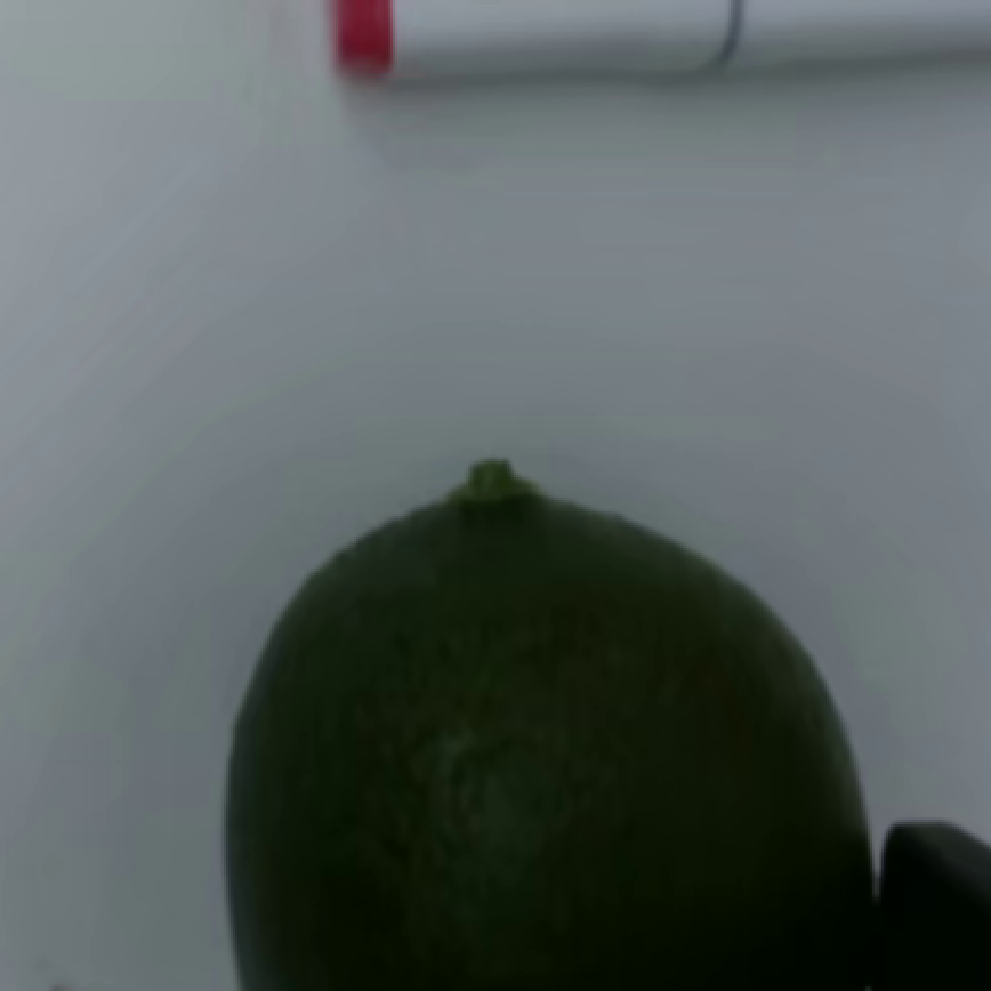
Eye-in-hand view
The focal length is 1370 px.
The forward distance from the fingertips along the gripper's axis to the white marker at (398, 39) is 0.044 m.
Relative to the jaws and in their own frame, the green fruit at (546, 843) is 0.008 m to the right, 0.020 m up and 0.019 m back.
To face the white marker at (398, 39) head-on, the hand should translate 0.000 m to the left and 0.069 m up.
